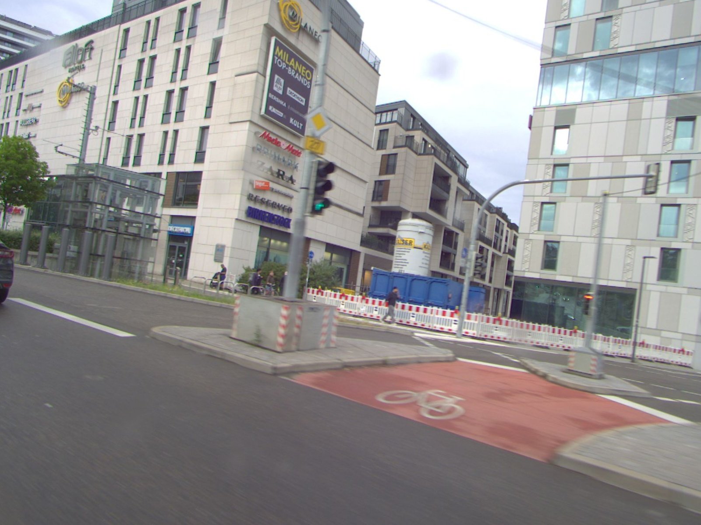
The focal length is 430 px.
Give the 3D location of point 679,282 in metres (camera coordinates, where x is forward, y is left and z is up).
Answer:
(26.95, -21.59, -1.27)

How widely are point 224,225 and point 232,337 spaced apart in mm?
23700

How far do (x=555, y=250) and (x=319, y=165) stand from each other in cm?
2920

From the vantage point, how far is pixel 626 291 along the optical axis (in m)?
28.7

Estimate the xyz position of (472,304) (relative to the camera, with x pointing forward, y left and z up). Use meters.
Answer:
(20.55, -5.89, -1.97)

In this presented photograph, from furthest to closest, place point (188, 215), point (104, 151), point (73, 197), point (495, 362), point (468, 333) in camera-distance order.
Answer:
point (104, 151) > point (188, 215) > point (73, 197) > point (468, 333) > point (495, 362)

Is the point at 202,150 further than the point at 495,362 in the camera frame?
Yes

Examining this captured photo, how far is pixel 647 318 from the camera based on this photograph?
90.9 feet

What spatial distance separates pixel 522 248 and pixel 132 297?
2810 centimetres

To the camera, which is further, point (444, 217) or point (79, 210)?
point (444, 217)

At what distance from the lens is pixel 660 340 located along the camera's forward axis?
89.1 ft

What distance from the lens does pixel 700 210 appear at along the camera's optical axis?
26.7m

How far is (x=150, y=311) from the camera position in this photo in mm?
10823

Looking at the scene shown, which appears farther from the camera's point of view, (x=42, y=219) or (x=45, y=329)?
(x=42, y=219)

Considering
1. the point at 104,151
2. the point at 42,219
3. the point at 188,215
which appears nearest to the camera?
the point at 188,215

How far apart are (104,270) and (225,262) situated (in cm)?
1313

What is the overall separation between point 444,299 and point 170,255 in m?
22.3

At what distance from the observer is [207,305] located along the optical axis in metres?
14.5

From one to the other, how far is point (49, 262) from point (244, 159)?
13.2 metres

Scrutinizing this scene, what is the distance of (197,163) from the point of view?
107 feet

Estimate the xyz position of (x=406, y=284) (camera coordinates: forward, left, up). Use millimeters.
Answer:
(22145, -2892, -1081)

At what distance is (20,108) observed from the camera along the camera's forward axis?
53727mm

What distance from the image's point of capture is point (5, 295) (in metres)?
8.13
